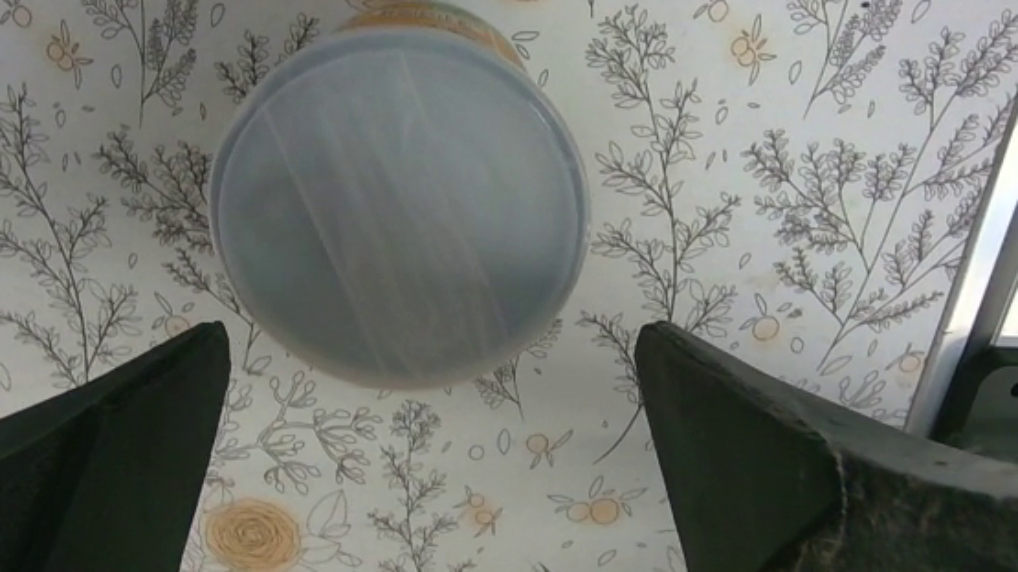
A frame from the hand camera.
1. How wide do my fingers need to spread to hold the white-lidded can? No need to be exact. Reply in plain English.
I'd put it at 74 mm.
